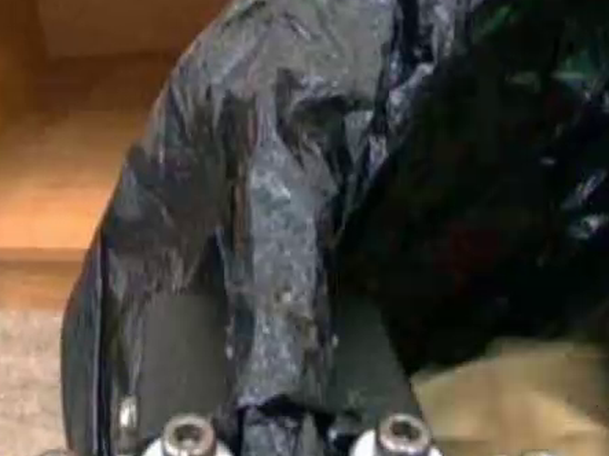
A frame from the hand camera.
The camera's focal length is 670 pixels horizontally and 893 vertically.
the surface at <270, 214> or the surface at <92, 28> farther away	the surface at <92, 28>
the surface at <386, 127> or the surface at <333, 377> farther away	the surface at <386, 127>
the surface at <281, 359> or the surface at <227, 147> farther away	the surface at <227, 147>
range to the surface at <370, 161>	12.3 cm
the surface at <227, 147> to the surface at <370, 161> straight line	2.5 cm
distance the surface at <281, 359> to the surface at <270, 214>	1.9 cm
